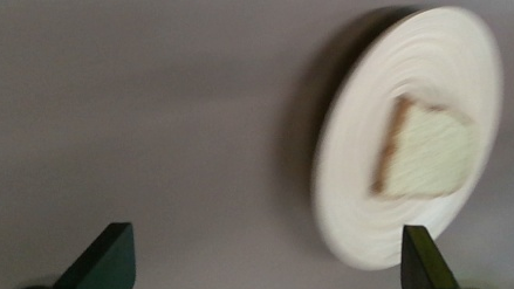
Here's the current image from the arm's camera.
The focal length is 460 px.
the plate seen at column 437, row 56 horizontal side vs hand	Right
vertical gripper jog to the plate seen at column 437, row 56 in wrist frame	Up by 2.3 in
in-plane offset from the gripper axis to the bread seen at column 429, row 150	Right by 6.4 in, down by 2.0 in
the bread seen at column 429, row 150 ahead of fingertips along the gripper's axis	14.1 in
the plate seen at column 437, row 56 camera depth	19.4 in
